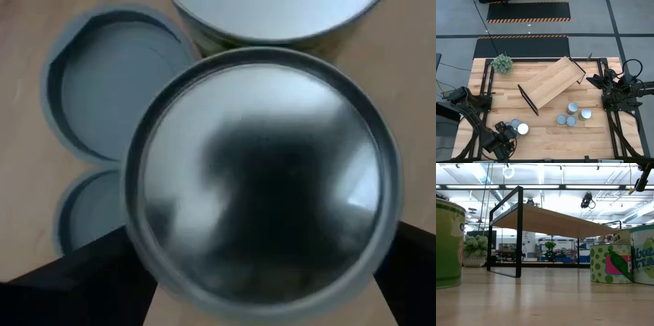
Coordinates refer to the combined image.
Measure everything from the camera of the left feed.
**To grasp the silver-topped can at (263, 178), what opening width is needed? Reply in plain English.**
Something like 2.7 in.

